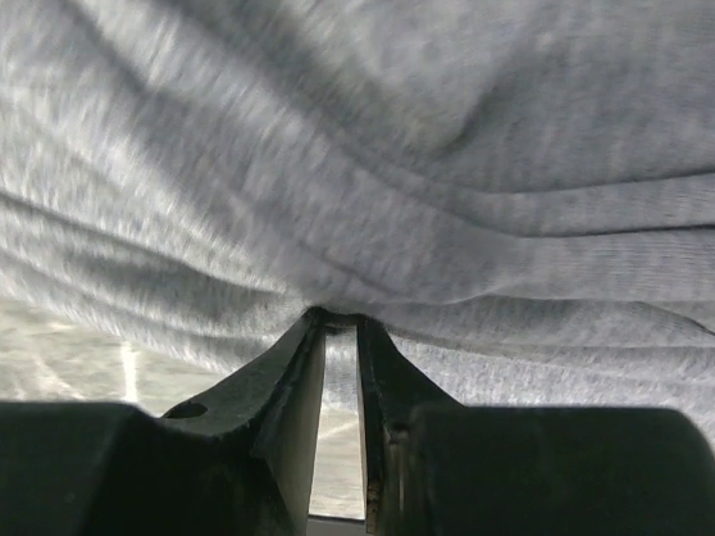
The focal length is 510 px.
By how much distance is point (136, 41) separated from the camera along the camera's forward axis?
10.5cm

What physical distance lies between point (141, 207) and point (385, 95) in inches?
2.79

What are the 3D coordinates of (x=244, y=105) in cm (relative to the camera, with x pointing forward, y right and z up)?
(11.1, -2.5, 3.6)

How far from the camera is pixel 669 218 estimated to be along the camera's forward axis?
11.5cm

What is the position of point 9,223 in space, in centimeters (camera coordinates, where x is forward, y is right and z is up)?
(14.3, -10.0, 1.3)

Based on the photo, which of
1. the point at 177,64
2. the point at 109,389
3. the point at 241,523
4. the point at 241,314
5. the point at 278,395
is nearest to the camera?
the point at 241,523

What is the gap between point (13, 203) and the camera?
0.14 metres

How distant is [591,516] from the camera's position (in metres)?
0.03

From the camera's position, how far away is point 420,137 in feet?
0.36

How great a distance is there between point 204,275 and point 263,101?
0.06 metres

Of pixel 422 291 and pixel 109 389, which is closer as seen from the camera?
pixel 422 291

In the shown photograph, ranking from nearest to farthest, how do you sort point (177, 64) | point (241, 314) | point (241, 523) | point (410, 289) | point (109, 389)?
point (241, 523), point (177, 64), point (410, 289), point (241, 314), point (109, 389)

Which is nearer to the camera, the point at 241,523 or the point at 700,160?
the point at 241,523

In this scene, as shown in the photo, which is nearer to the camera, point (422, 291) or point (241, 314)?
point (422, 291)

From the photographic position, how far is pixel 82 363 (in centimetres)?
19.5

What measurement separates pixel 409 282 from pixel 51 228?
0.337ft

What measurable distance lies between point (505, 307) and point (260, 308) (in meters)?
0.07

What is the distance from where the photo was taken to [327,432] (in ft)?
0.68

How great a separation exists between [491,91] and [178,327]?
0.11 meters

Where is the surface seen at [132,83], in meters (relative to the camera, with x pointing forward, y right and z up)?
(0.111, -0.050, 0.041)

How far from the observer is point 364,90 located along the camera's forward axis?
0.10m

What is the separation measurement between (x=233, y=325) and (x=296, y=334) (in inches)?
1.49

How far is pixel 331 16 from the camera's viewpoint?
0.10 m
